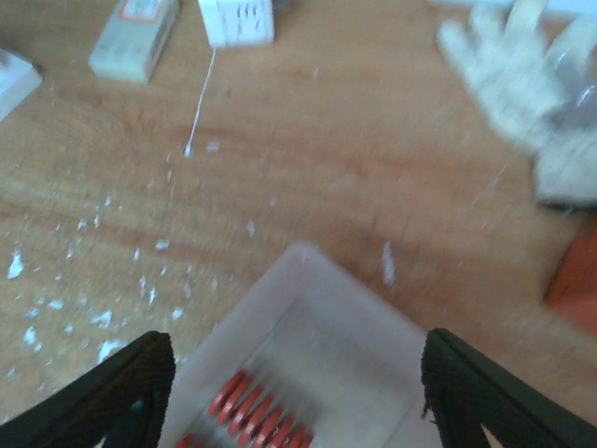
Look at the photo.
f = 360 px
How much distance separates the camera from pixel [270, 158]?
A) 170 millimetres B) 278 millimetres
B)
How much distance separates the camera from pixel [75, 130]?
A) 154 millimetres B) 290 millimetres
B)
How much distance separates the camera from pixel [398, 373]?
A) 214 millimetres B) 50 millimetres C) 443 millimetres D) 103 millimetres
A)
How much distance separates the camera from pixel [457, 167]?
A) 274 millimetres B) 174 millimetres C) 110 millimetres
A)
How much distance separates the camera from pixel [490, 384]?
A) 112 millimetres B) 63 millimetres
B)
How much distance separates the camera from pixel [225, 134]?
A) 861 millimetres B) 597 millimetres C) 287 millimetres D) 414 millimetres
C)
